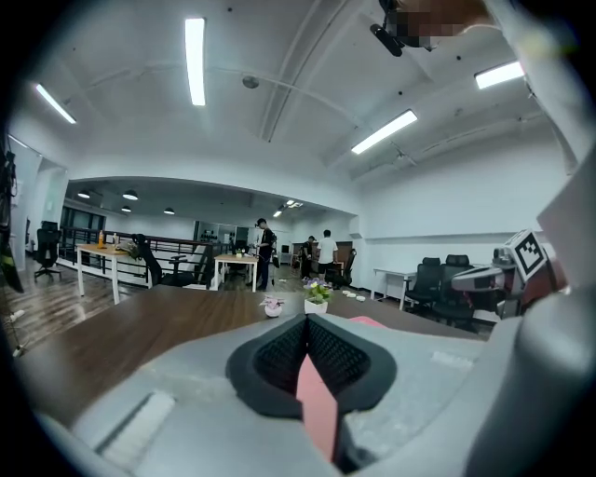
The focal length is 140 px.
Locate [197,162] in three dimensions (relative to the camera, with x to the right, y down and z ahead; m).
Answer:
(-1.936, -1.485, 2.072)

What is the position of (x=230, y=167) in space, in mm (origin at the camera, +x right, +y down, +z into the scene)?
(-1354, -1427, 2335)

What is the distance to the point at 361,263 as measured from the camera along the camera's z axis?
346.6cm

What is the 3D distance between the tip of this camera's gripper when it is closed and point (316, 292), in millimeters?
384

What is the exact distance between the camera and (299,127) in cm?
226.0

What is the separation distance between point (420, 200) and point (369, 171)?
1.33 m

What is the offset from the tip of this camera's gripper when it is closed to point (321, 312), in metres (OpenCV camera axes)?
(0.067, 0.206, 0.368)

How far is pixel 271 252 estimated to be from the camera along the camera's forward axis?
3.02 meters

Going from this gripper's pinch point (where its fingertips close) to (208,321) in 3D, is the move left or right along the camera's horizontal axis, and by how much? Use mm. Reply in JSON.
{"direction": "left", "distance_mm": 311}

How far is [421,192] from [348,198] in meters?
1.69

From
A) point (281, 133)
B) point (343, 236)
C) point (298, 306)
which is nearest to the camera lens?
point (298, 306)

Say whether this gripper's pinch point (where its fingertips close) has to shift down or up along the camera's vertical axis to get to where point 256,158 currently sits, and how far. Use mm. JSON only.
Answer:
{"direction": "up", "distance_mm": 1732}

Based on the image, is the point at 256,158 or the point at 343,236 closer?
the point at 256,158

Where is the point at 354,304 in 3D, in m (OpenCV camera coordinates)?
(0.275, 0.324, 0.666)

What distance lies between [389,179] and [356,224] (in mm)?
1380

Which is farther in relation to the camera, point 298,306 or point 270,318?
point 298,306

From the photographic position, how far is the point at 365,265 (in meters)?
3.44

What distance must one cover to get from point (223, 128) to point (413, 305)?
521.4 centimetres

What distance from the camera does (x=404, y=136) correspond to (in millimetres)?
1774

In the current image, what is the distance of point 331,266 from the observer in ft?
11.00

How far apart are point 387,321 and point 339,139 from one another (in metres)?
3.15

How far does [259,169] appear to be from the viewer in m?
2.56

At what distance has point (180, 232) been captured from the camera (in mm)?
4073

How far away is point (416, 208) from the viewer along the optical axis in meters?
2.26

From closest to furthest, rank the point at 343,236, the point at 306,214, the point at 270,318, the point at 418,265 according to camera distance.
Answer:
the point at 270,318, the point at 418,265, the point at 343,236, the point at 306,214

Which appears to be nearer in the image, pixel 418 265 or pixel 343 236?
pixel 418 265

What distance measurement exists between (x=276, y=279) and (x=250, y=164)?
10.056ft
